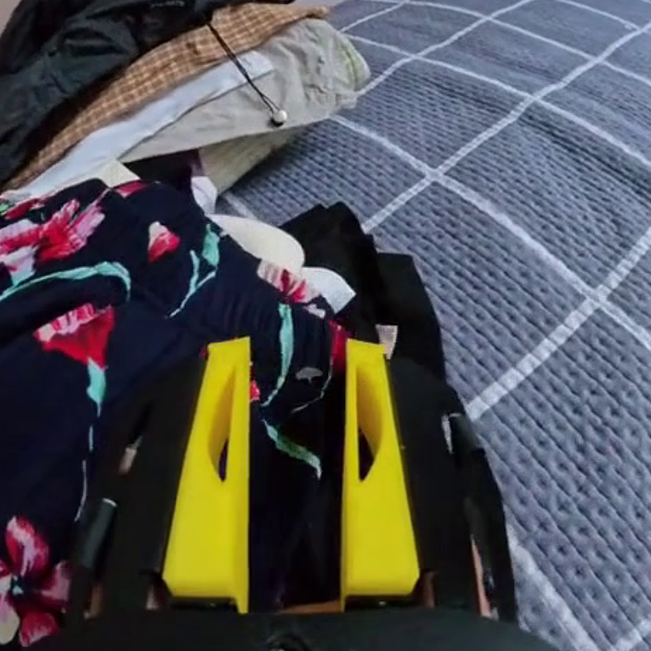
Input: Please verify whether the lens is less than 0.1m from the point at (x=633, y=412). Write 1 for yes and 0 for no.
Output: 0
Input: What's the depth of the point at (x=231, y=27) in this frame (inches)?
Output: 11.2in
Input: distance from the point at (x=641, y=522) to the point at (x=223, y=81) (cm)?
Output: 42.5cm
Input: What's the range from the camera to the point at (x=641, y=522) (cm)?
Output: 16.0cm
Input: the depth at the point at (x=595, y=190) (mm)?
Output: 268mm
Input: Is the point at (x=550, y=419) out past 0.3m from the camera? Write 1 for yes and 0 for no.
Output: 0
